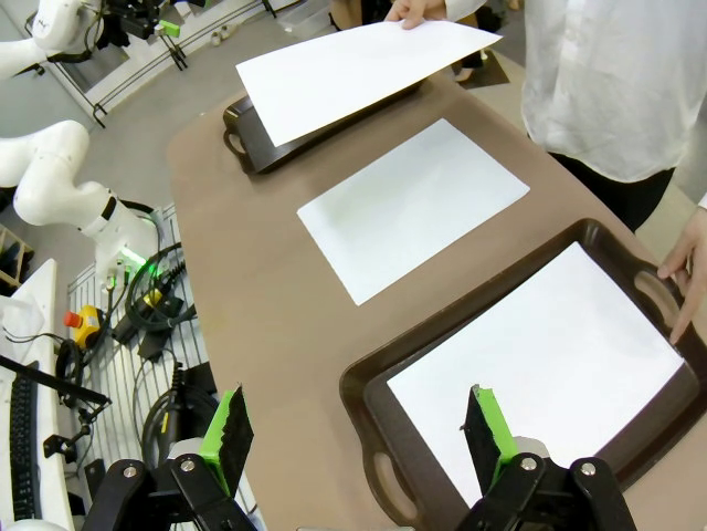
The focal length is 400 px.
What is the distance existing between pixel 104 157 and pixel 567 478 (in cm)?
399.2

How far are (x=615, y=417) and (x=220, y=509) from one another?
0.426 metres

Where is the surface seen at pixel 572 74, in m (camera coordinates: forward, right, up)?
(0.482, 0.325, 0.304)

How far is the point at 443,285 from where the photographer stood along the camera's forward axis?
497 mm

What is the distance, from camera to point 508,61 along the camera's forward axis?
6.231 ft

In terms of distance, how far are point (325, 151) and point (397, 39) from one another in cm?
26.1

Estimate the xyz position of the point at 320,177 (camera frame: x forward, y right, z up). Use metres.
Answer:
(0.662, -0.060, 0.169)

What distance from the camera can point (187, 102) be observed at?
2.976m

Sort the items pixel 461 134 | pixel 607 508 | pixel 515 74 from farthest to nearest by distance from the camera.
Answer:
pixel 515 74
pixel 461 134
pixel 607 508

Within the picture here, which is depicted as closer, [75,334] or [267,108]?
[267,108]

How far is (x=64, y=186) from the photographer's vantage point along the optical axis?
25.46 inches

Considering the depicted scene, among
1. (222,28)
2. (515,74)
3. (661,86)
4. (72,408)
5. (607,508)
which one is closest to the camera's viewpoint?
(607,508)

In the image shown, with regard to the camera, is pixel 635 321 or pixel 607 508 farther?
pixel 635 321

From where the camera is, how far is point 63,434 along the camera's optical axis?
72.1 centimetres

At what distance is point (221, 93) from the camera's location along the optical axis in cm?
283.5

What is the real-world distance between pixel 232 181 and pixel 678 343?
0.771 meters

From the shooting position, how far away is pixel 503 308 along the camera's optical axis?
452 mm

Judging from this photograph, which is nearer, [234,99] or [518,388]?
[518,388]

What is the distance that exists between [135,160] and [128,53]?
5.502 feet

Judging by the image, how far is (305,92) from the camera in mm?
411

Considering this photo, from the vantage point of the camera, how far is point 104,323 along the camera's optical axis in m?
0.819

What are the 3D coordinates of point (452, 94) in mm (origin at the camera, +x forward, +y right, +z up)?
(676, 179, 340)

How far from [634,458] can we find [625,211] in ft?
1.737
